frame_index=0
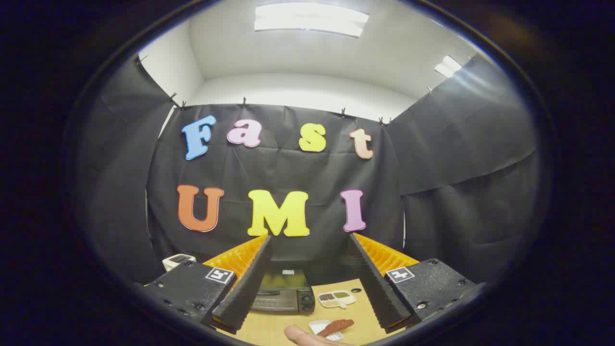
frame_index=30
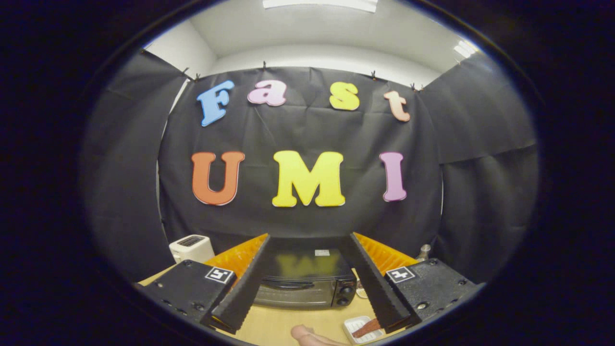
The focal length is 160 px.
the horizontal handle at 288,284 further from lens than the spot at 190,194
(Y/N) N
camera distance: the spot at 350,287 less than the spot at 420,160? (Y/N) Y
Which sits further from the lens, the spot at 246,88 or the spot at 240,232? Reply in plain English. Checking the spot at 240,232 against the spot at 246,88, the farther from the camera turns out to be the spot at 246,88.
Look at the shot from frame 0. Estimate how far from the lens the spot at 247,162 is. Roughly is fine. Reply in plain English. Looking through the camera, the spot at 247,162 is about 891mm away.
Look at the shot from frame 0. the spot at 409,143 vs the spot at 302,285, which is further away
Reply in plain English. Depth comparison of the spot at 409,143 and the spot at 302,285: the farther is the spot at 409,143.
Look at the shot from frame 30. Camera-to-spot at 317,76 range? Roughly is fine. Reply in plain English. The distance from the camera to the spot at 317,76 is 832mm.
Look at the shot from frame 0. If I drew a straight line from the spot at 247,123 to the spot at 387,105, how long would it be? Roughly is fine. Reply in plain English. The estimated distance from the spot at 387,105 to the spot at 247,123 is 1807mm.
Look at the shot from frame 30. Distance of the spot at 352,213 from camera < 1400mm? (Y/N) Y
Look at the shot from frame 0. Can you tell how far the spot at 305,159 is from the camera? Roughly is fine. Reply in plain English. Seen from the camera, the spot at 305,159 lies at a depth of 989mm.
